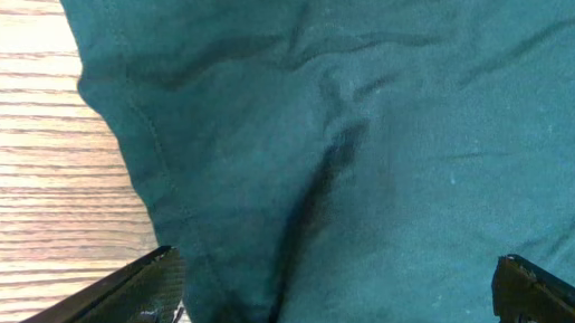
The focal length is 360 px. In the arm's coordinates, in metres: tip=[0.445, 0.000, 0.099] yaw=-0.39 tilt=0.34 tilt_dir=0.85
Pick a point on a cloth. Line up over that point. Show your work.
Cloth: pixel (396, 106)
Going straight down, the gripper lands at: (318, 175)
Offset right in the image ≈ 0.042 m
Offset up in the image ≈ 0.037 m
Image right, in the arm's axes = (cos(yaw), sin(yaw)) = (cos(-0.39), sin(-0.39)) = (0.925, -0.380)
Image up, in the arm's axes = (-sin(yaw), cos(yaw)) = (0.380, 0.925)
Move = offset right · image right + offset up · image up = 0.042 · (0.925, -0.380) + 0.037 · (0.380, 0.925) = (0.053, 0.018) m
New position = tip + move = (0.445, 0.000) + (0.053, 0.018) = (0.498, 0.018) m
Distance to move = √(0.053² + 0.018²) = 0.056 m
Lined up to begin with (within 0.02 m)? 0.056 ≥ 0.02, so no
